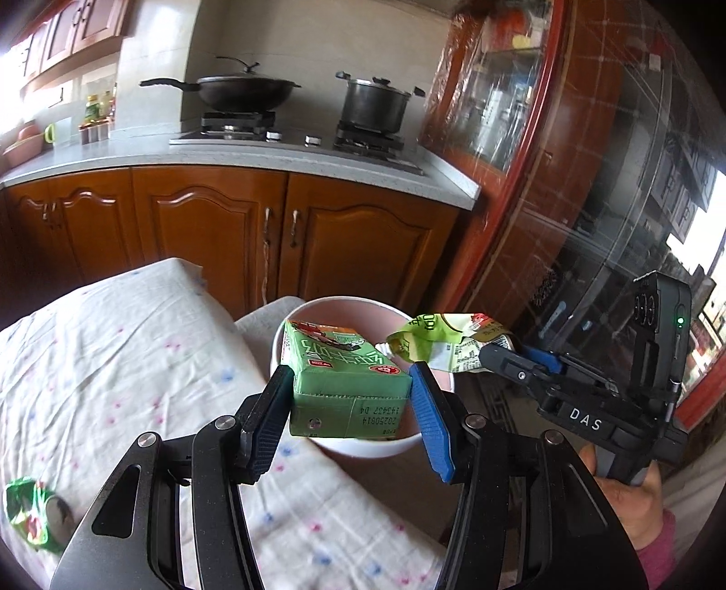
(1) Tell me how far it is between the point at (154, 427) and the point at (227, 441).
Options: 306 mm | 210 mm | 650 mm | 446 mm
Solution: 210 mm
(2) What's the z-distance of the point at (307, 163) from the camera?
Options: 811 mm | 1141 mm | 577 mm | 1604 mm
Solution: 577 mm
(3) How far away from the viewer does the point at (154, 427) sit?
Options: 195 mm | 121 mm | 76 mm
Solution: 195 mm
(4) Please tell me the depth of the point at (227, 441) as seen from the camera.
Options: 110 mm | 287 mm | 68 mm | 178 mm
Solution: 68 mm
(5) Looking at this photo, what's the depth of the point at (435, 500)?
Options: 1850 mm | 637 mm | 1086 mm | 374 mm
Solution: 374 mm
